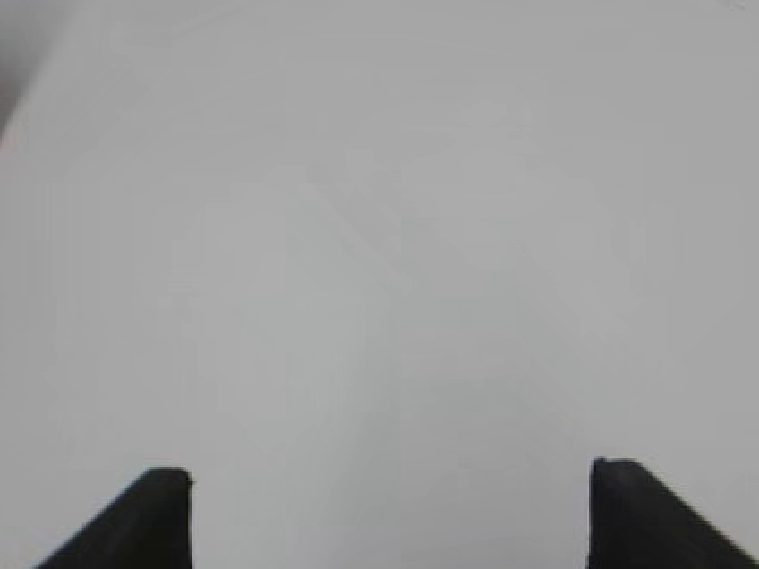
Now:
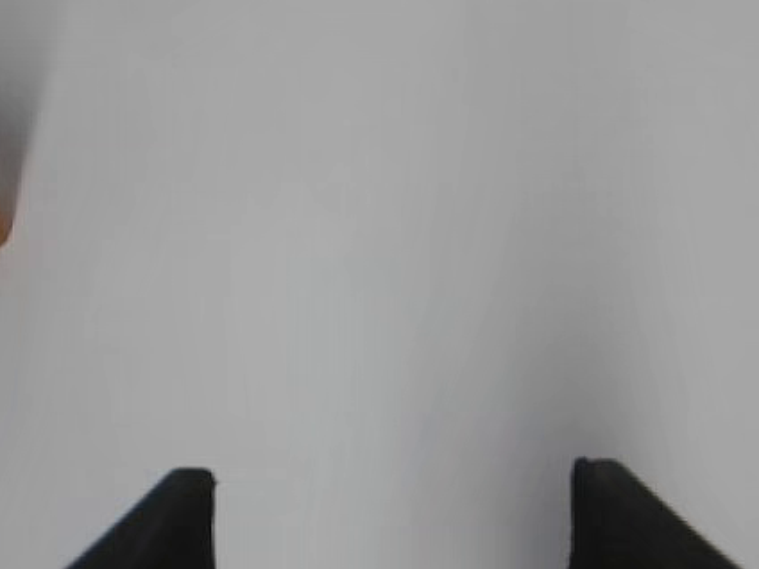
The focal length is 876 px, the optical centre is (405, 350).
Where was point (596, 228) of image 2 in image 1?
[564, 204]
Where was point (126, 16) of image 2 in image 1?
[132, 18]
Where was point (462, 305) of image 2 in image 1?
[434, 253]
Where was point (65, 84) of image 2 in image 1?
[66, 59]
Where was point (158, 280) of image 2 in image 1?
[132, 210]
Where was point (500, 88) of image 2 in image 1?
[475, 97]
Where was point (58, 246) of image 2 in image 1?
[34, 176]
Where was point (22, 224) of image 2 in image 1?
[1, 157]
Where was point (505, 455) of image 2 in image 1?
[473, 380]
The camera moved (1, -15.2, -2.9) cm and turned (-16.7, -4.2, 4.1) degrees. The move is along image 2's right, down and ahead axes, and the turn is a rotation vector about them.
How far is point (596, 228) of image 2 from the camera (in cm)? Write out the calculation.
In image 1: (564, 204)
Lens distortion: small
Corrected for the turn = (564, 204) rotated by (16.7, 4.2, -4.1) degrees = (630, -101)
Disparity in y = -101 - 228 = -329 px
Pixels from centre = -101 - 350 = -451 px
Depth = (focal length × move down - pixels from centre × move ahead) / disparity = (876 × (-15.2) - (-451) × (-2.9)) / (-329) = (-13315.2 - 1307.9) / (-329) = -14623.1 / (-329) = 44.4 cm
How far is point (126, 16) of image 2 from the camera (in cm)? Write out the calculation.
In image 1: (132, 18)
Lens distortion: small
Corrected for the turn = (132, 18) rotated by (16.7, 4.2, -4.1) degrees = (125, -285)
Disparity in y = -285 - 16 = -301 px
Pixels from centre = -285 - 350 = -635 px
Depth = (focal length × move down - pixels from centre × move ahead) / disparity = (876 × (-15.2) - (-635) × (-2.9)) / (-301) = (-13315.2 - 1841.5) / (-301) = -15156.7 / (-301) = 50.4 cm
